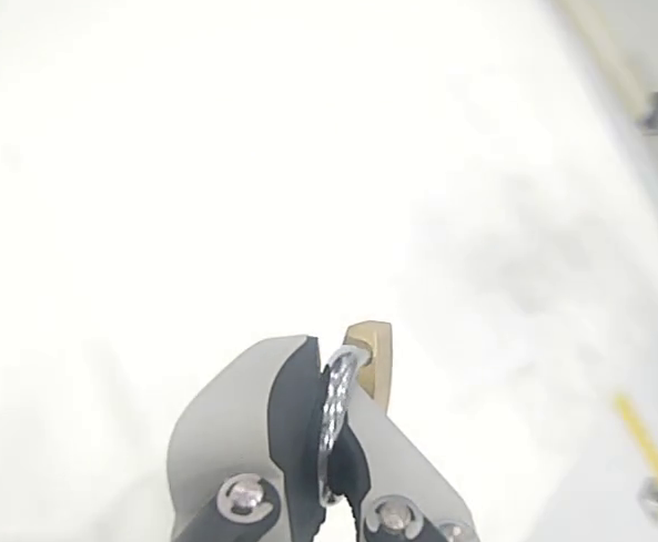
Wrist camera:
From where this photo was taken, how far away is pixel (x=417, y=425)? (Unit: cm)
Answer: around 31.3 cm
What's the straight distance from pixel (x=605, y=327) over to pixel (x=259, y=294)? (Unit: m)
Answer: around 0.371 m
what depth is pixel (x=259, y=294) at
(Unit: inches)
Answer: around 11.5 in
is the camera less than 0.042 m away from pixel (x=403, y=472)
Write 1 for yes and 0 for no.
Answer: 0
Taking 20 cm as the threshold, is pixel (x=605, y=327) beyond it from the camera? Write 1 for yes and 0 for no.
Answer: 1
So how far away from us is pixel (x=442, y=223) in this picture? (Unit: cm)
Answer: around 41.2 cm
